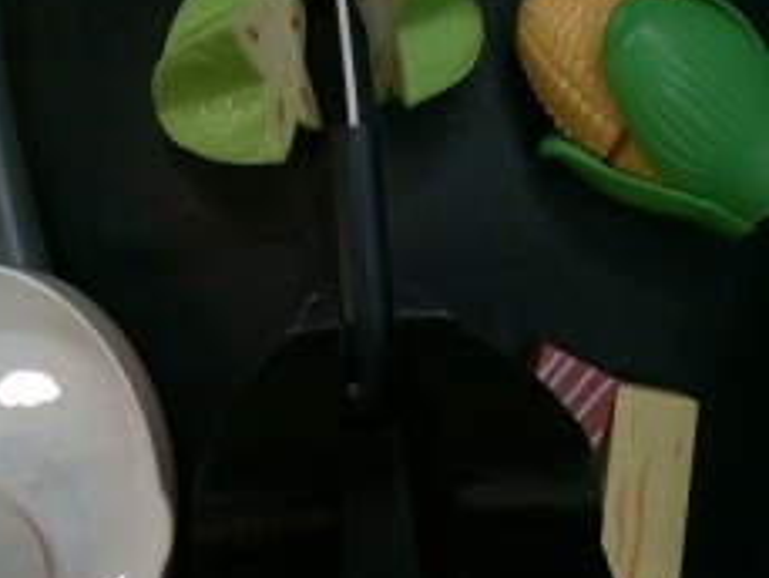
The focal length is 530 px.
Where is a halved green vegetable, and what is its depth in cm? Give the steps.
Position in the image: (230, 82)
Edges: (158, 63), (304, 41)
Span in pixels = √((304 - 158)² + (63 - 41)²) = 148 px
True span ≈ 4.4 cm
Depth = focal length · true span / span in pixels = 530 · 4.4 / 148 = 15.8 cm
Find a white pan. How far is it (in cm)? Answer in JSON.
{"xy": [35, 425], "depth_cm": 17.0}
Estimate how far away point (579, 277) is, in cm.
17.1
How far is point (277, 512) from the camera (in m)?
0.071
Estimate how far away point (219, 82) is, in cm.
14.6
